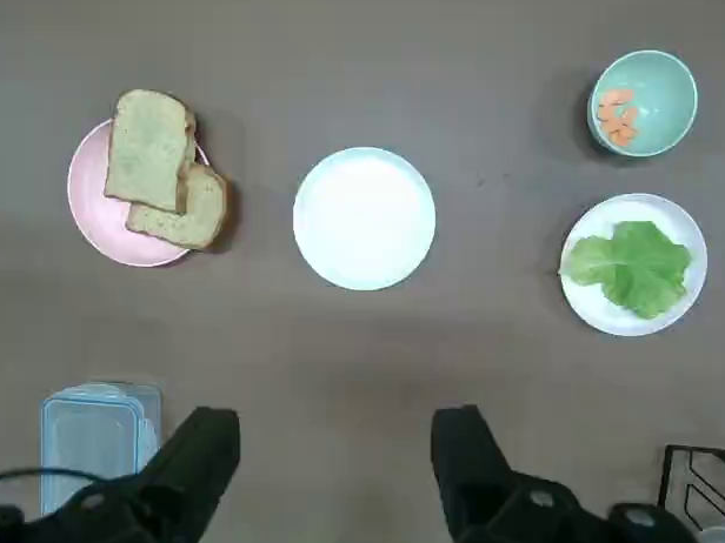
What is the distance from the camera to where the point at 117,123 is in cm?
57.4

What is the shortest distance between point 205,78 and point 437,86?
0.307 metres

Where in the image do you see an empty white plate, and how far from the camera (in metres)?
[364, 219], 0.598 metres

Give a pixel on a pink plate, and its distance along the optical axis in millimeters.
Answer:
(93, 221), 620 millimeters

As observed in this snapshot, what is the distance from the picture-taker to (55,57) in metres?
0.615

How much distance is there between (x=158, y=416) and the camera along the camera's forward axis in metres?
0.656

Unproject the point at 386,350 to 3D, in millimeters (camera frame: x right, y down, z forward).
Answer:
(33, 110, 628)

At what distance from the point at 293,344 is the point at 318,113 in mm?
316

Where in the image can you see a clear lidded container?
(99, 433)

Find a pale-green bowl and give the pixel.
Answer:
[676, 80]

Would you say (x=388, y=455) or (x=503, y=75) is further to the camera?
(x=388, y=455)

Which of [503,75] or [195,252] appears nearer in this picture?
[503,75]

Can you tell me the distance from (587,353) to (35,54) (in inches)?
33.46

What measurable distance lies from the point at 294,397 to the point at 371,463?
0.145 meters

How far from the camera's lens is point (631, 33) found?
0.565 metres

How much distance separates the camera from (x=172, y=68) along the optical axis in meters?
0.607

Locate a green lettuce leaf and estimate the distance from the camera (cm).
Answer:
[636, 261], 57.8 cm

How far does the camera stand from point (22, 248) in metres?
0.647

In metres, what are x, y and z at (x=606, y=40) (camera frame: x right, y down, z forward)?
(0.309, -0.293, 0.568)

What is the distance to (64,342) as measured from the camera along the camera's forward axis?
65.8cm

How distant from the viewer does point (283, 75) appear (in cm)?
59.9
